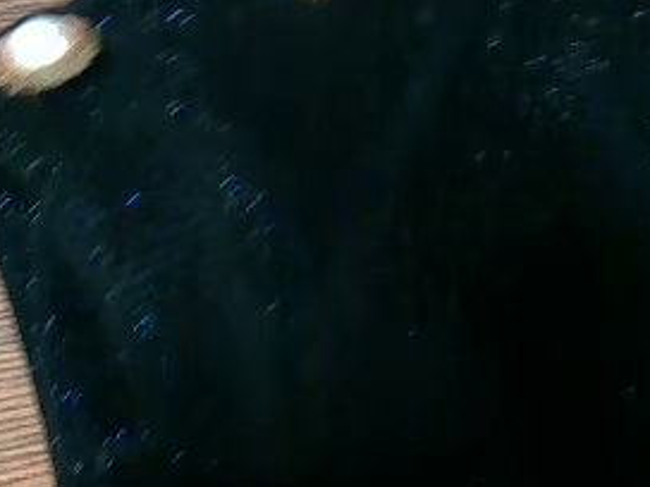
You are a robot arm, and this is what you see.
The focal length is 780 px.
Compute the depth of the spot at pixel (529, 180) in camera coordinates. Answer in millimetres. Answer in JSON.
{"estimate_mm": 248}
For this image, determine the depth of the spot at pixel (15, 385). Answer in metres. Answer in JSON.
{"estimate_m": 0.203}
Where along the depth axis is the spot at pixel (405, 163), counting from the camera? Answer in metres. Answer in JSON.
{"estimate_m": 0.234}
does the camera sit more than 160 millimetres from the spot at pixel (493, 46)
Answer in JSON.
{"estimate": true}
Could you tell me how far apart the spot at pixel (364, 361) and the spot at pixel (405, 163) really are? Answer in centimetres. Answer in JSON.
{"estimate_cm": 5.9}
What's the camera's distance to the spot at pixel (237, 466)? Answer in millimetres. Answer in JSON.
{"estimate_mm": 222}
